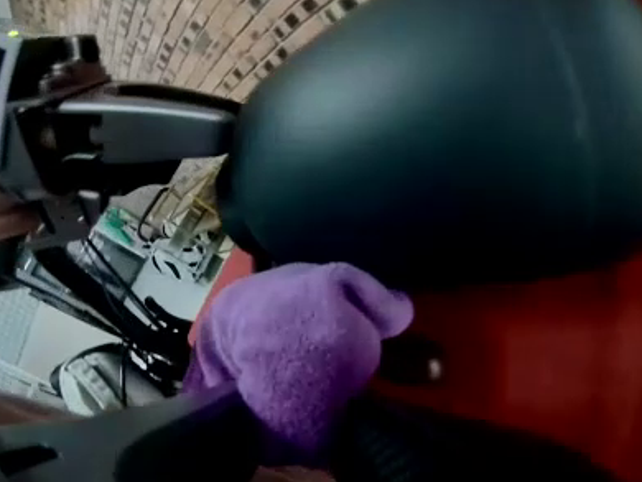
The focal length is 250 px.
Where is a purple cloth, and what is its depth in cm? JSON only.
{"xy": [295, 333], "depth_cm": 8.3}
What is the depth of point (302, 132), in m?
0.08
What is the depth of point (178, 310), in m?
2.50
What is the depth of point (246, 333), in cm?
9.0
